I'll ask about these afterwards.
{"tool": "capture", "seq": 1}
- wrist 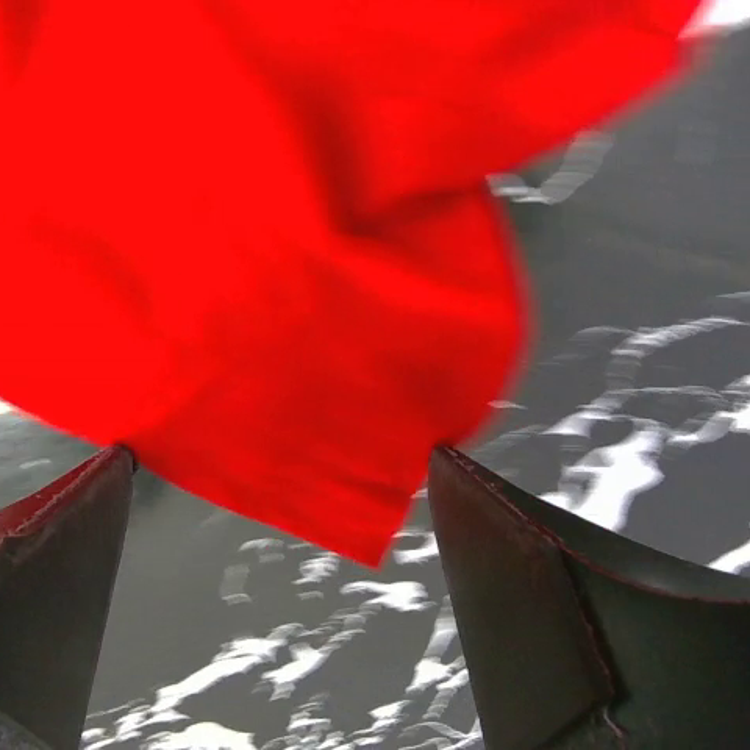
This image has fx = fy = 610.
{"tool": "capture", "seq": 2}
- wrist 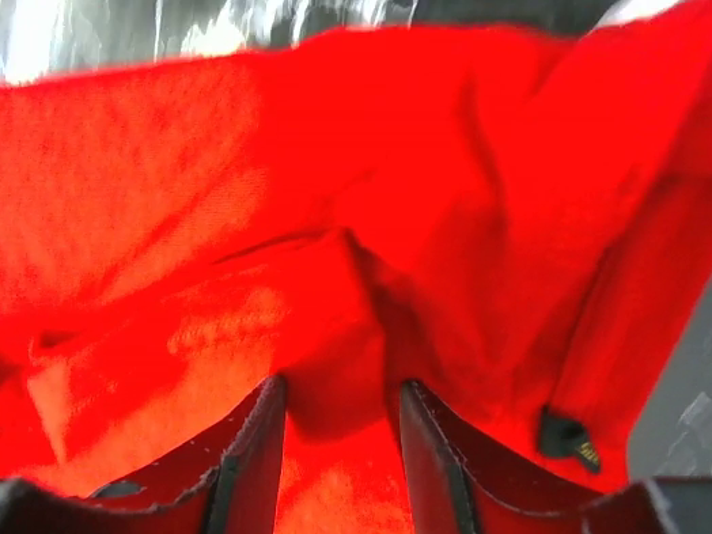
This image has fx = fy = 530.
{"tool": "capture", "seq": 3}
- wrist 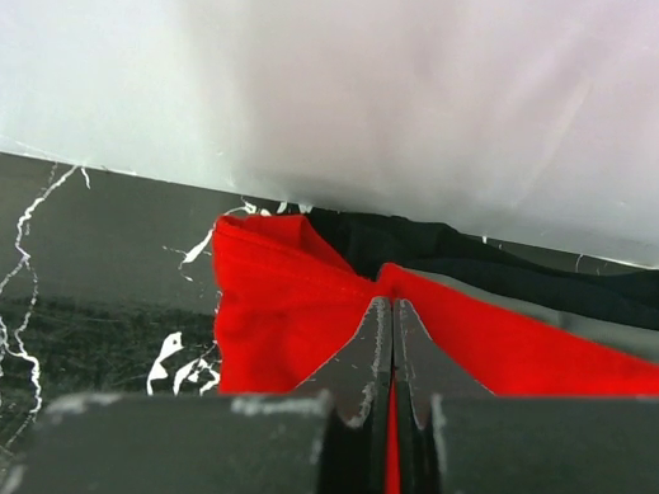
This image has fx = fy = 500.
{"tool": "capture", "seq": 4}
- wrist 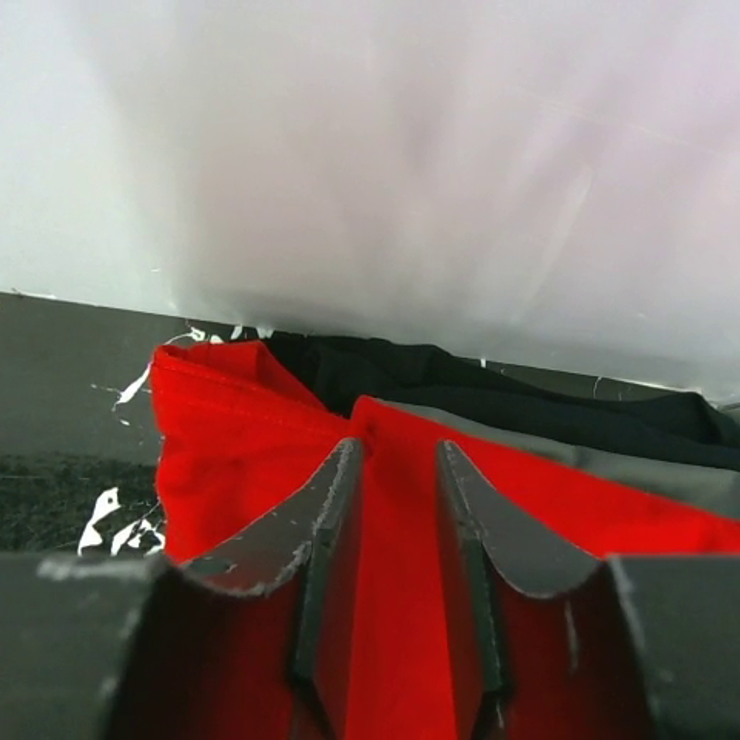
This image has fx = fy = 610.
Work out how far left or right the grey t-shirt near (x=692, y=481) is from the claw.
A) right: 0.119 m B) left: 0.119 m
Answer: A
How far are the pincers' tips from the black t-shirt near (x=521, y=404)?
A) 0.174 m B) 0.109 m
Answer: B
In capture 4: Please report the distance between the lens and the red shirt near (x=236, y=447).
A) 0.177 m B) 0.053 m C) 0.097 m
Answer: A
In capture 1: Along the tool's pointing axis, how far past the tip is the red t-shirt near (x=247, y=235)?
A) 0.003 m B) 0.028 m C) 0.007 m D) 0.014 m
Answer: B
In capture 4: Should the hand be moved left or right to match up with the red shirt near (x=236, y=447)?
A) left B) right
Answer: A
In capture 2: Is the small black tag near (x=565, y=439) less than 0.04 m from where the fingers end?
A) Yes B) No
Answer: B
